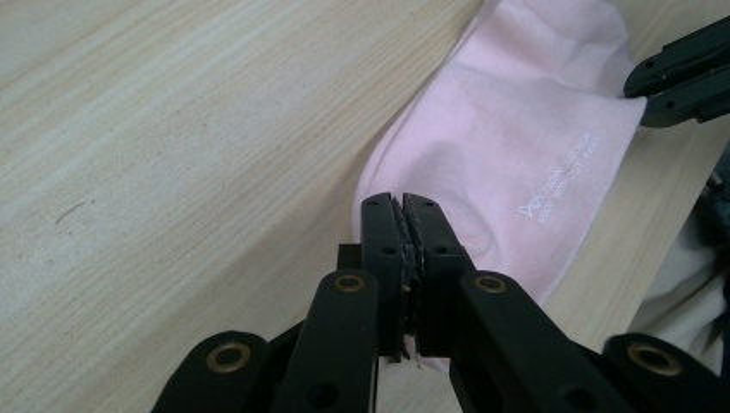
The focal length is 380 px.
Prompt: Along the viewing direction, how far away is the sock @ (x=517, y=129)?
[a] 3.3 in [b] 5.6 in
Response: b

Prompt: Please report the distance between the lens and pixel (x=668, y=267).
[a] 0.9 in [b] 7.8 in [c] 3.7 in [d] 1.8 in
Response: b

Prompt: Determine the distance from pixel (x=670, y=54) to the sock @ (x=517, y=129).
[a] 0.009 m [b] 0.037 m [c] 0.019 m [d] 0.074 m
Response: d

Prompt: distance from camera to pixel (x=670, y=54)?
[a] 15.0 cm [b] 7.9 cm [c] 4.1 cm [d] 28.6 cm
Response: a

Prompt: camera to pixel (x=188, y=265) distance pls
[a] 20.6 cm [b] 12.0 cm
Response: b

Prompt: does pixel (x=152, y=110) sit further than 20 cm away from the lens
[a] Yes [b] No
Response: b

